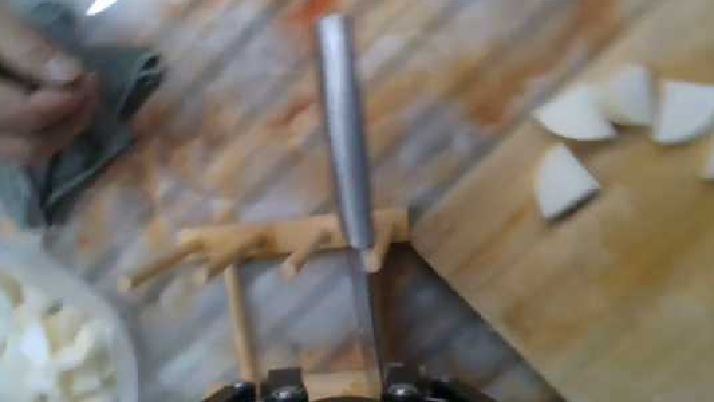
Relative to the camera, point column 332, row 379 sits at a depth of 0.414 metres.
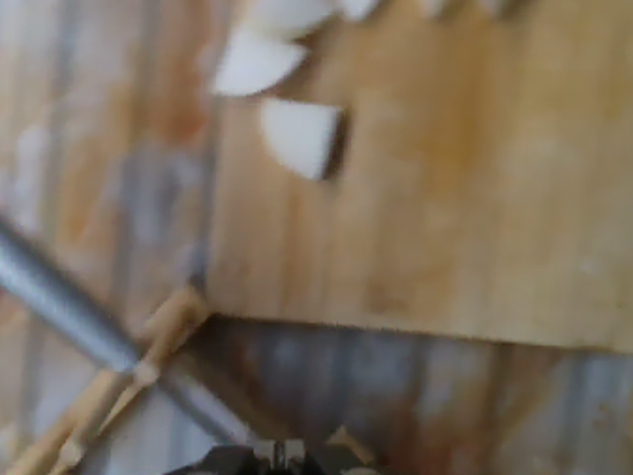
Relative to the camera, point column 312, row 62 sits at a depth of 0.398 metres.
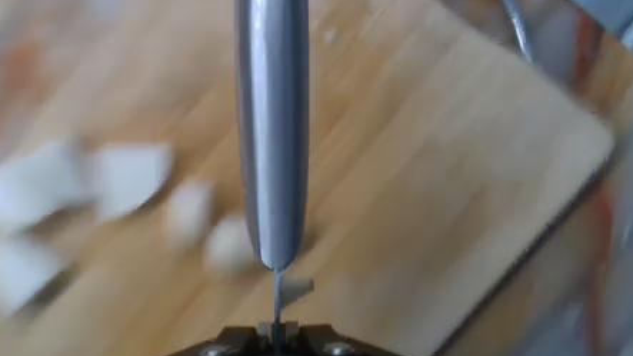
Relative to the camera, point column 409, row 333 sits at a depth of 0.346 metres.
